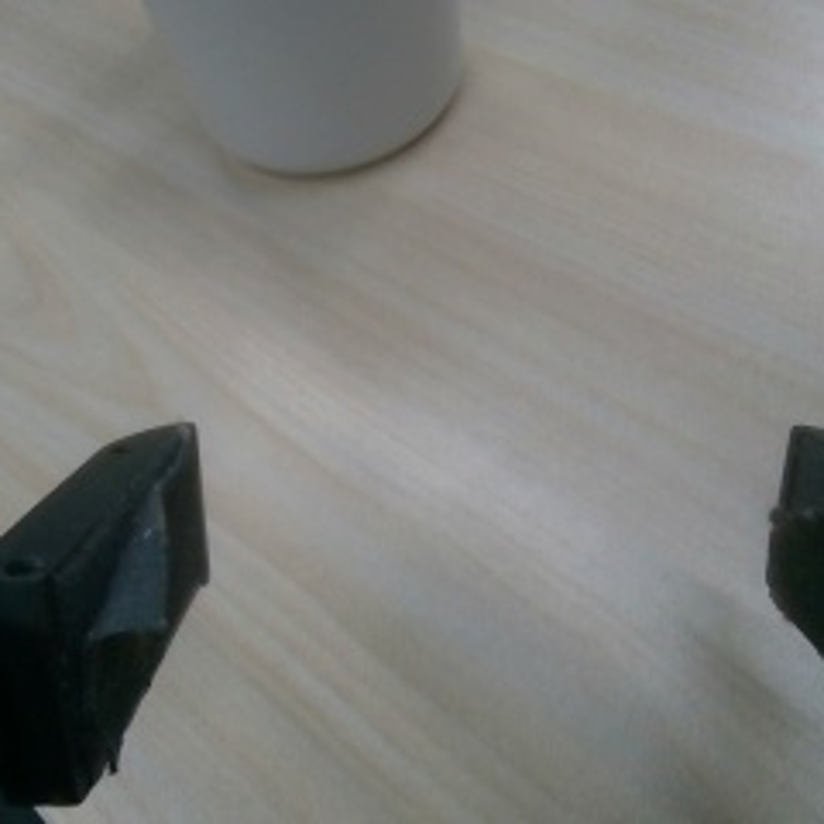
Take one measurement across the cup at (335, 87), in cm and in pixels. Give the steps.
True size ≈ 6.5 cm
Edges: (187, 87), (458, 87)
Size in pixels = 458 - 187 = 271 px
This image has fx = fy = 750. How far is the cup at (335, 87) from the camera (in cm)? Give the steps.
Depth = focal length · true size / size in pixels = 750 · 6.5 / 271 = 18.0 cm
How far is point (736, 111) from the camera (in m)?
0.17
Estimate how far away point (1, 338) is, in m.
0.17
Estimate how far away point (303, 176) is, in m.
0.18
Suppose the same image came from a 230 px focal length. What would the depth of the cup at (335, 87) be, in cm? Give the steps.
Depth = focal length · true size / size in pixels = 230 · 6.5 / 271 = 5.5 cm
